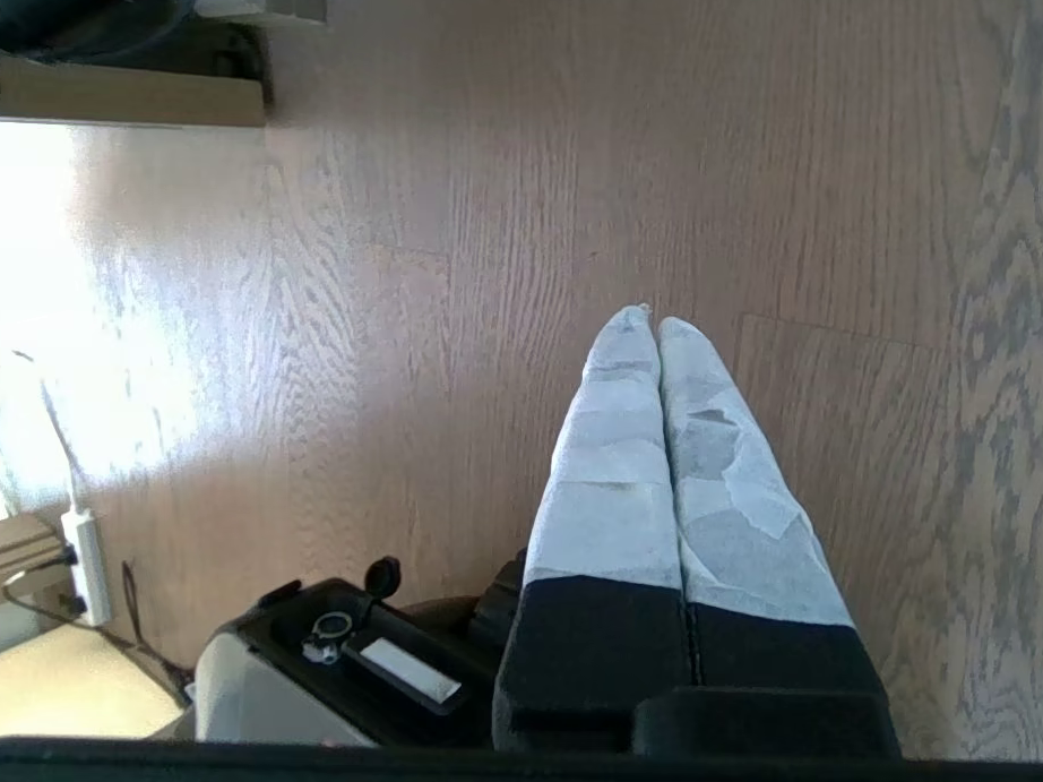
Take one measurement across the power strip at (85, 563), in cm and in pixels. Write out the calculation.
Actual size ≈ 21.2 cm
Opposite edges: (76, 509), (97, 625)
Size in the image = √((97 − 76)² + (625 − 509)²) = 118 px
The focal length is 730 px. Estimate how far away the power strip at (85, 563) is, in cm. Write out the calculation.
Depth = focal length × actual size ÷ size in the image = 730 × 21.2 ÷ 118 = 131.2 cm
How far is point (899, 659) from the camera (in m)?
0.46
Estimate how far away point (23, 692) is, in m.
1.20
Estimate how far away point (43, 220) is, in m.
1.10
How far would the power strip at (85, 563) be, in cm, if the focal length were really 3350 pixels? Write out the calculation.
Depth = focal length × actual size ÷ size in the image = 3350 × 21.2 ÷ 118 = 601.9 cm
